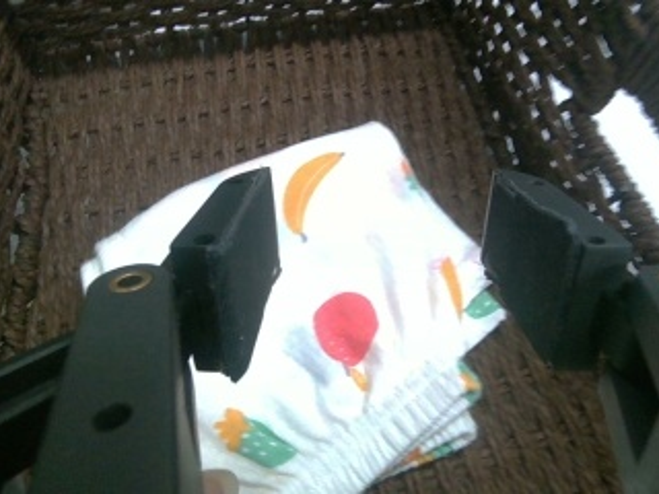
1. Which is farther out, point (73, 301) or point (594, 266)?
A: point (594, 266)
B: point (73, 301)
B
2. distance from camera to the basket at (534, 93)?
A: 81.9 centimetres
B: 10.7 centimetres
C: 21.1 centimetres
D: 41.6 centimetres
C
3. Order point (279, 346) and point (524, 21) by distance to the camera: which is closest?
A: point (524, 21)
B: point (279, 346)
B
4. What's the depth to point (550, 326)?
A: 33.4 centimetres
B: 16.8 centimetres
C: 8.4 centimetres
C
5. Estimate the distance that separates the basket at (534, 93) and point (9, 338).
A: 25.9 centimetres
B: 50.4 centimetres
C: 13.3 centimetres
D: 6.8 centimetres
A
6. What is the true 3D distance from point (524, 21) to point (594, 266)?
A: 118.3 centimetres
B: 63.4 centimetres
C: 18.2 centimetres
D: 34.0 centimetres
C
